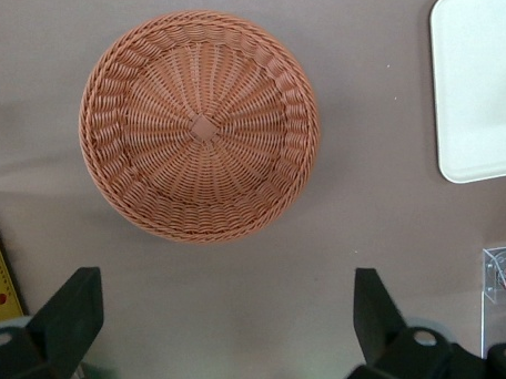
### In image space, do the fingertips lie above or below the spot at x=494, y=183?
below

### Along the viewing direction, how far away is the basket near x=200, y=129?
567 mm

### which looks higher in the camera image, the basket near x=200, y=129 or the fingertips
the basket near x=200, y=129

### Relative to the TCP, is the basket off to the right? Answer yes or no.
no

